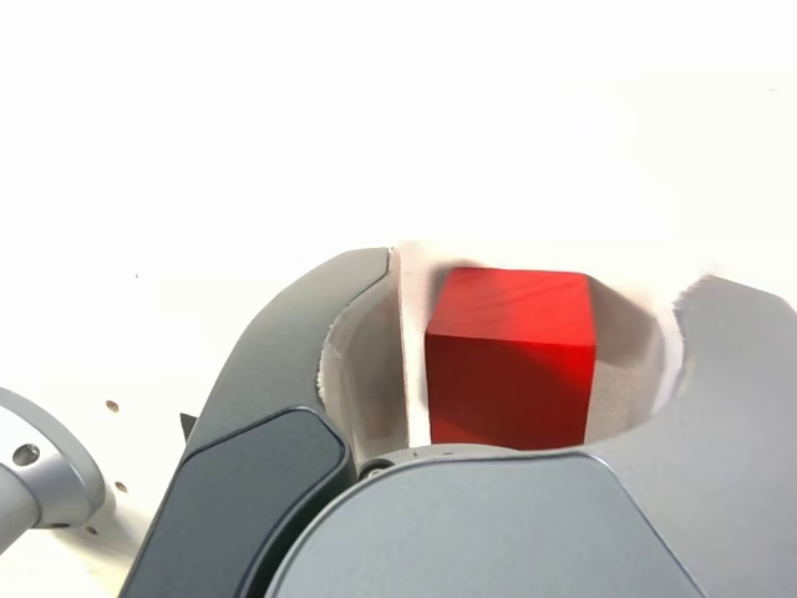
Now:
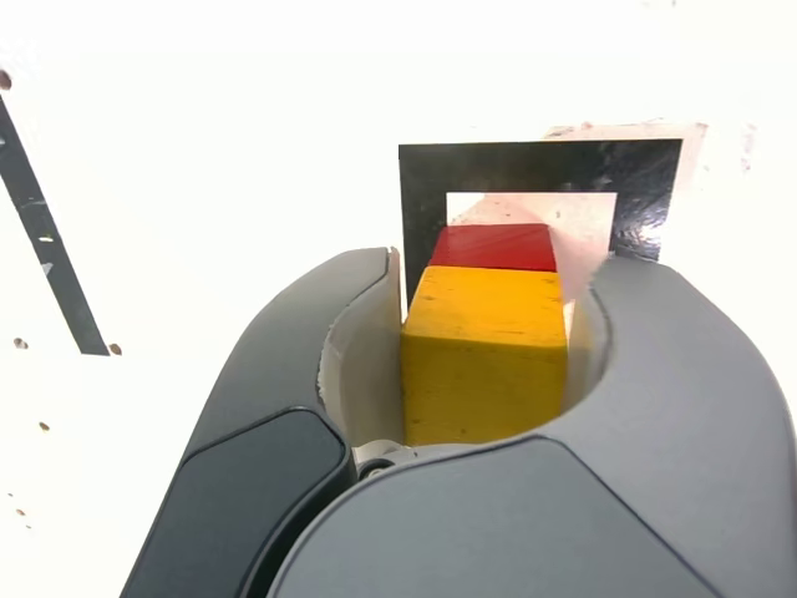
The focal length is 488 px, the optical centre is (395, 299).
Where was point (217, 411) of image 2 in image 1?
on the gripper
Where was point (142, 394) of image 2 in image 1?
out of view
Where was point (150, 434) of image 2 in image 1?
out of view
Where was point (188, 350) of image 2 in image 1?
out of view
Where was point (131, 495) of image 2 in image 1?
out of view
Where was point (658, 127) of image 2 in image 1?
out of view
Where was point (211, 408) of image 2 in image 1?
on the gripper
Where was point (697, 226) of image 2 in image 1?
out of view
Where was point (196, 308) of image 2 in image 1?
out of view
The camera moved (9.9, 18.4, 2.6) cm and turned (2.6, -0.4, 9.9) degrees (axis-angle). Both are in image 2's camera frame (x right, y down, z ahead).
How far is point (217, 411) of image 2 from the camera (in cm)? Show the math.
Match in image 1: it moves with the camera, so can't triangulate
Depth: about 7.6 cm
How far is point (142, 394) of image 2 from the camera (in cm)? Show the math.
Match in image 1: out of view, so can't triangulate
Depth: about 27.9 cm
